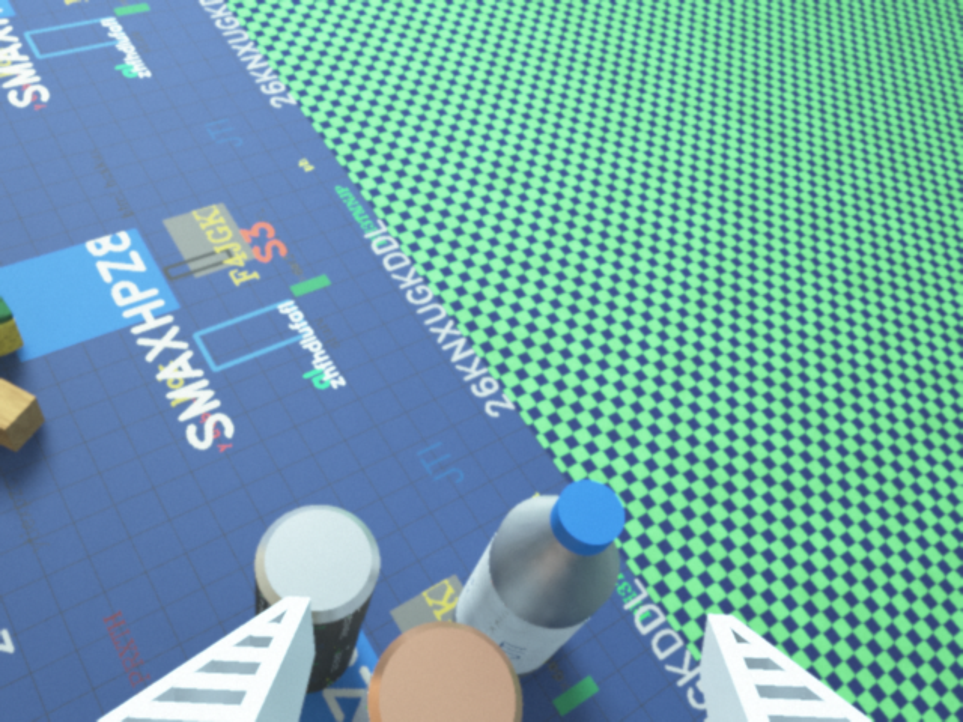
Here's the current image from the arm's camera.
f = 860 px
Give the two-axis move, ignoring depth, that centers the gripper on the spot at (179, 649).
Answer:
17.7 centimeters to the left, 22.9 centimeters down
From the camera, how far is the can at (324, 573)?
Answer:
36.6 centimeters
Does the spot at (110, 545) appear on the left or right relative to the tool tip?
Answer:
left
Forward gap along the tool axis between gripper tips and the bottle?
Answer:
19.6 centimeters
